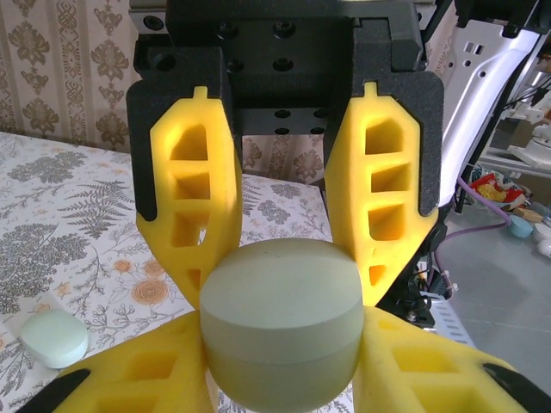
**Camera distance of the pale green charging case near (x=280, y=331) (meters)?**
Approximately 0.064 m.

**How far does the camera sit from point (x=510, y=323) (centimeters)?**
Roughly 47.8 cm.

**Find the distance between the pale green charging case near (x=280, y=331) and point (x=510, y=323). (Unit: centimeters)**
~55.1 cm

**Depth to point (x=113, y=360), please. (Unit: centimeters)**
It's 6.6 cm away.

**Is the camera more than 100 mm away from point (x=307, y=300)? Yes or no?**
no

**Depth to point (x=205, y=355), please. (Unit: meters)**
0.074 m.

